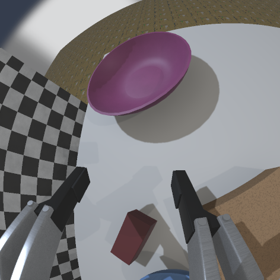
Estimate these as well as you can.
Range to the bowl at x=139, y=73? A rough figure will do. roughly 196 mm
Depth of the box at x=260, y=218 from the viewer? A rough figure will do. roughly 58 mm
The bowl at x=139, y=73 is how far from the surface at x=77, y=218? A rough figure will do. roughly 260 mm
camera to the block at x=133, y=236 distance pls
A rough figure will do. roughly 112 mm
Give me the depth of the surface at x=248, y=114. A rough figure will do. roughly 111 mm
